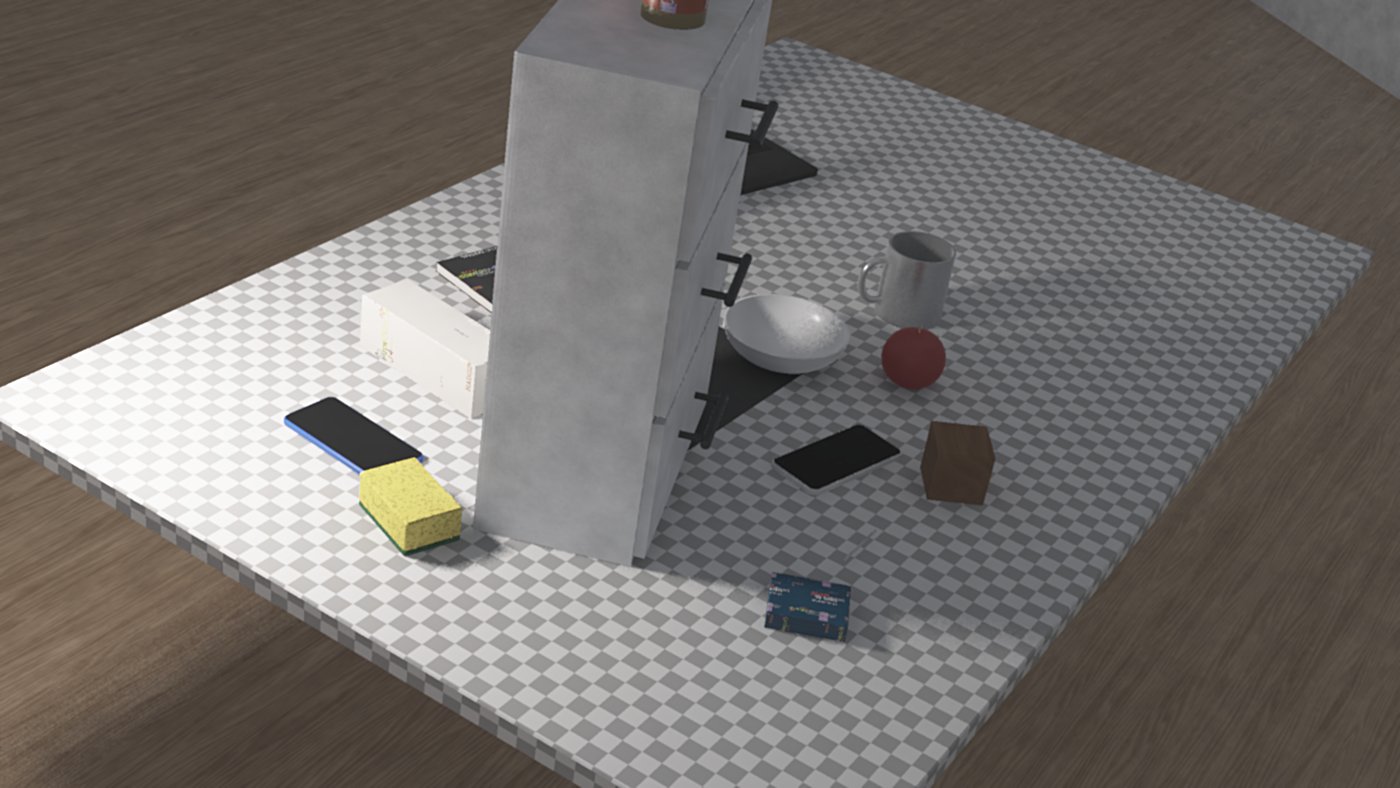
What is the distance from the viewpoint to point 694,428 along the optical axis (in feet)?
6.627

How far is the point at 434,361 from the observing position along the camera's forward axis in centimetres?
201.3

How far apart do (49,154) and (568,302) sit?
2.480 metres

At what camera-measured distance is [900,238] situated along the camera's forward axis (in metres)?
2.331

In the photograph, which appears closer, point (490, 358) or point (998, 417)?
point (490, 358)

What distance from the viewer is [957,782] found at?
2555mm

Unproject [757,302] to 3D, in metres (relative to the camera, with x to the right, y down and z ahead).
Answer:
(0.071, -0.113, 2.247)

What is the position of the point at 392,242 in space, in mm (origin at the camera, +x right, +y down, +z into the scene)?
(-394, -194, 2324)

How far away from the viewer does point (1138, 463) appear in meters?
2.117

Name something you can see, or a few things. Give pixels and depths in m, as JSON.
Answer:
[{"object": "bowl", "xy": [785, 332], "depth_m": 2.249}, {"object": "mug", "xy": [911, 279], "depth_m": 2.279}]

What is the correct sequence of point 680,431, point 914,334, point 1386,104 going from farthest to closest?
1. point 1386,104
2. point 914,334
3. point 680,431

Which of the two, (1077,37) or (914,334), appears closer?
(914,334)

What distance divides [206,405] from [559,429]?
0.446 meters

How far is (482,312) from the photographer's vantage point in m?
2.205

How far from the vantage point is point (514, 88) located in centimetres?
158.3

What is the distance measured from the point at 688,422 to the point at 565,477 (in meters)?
0.210

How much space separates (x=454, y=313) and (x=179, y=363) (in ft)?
1.012

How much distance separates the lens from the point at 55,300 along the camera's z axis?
10.850 feet
